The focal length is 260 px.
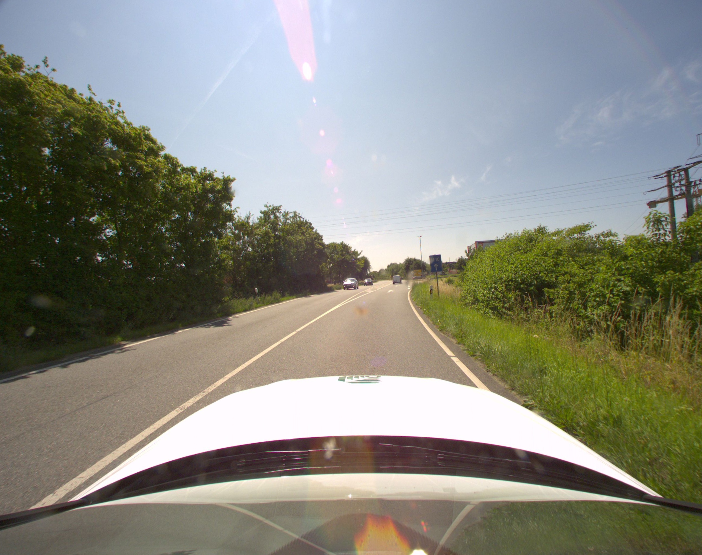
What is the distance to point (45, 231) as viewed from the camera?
6.93m

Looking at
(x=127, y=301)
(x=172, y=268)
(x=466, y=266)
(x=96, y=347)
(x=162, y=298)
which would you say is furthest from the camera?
(x=466, y=266)

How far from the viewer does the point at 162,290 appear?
35.3ft

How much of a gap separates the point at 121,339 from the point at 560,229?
15.3 meters

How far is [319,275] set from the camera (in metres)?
36.4

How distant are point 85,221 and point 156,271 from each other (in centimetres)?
300

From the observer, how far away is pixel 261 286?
21.4m

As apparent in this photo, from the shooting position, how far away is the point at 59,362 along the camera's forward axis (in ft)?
16.4

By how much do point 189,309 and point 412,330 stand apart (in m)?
9.77

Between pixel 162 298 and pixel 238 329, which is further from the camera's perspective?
pixel 162 298

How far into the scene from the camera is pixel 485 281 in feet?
31.9

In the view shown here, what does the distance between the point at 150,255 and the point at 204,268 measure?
3073 millimetres

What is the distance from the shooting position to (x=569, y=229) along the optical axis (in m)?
8.95

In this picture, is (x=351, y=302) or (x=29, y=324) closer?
(x=29, y=324)

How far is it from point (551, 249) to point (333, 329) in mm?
7006

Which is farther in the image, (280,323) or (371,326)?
(280,323)

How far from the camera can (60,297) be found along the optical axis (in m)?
6.99

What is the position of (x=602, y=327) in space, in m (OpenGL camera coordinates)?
(4.92, -1.02, -5.24)

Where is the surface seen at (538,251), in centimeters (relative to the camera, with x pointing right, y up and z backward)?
(592, 76, -850)

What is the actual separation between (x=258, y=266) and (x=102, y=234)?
1079cm

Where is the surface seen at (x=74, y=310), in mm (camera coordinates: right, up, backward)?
(-7874, -941, -7358)

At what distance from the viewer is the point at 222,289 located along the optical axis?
15950 mm

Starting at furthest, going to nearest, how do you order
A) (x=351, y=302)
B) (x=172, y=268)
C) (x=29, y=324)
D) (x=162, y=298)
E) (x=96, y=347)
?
(x=351, y=302) → (x=172, y=268) → (x=162, y=298) → (x=29, y=324) → (x=96, y=347)
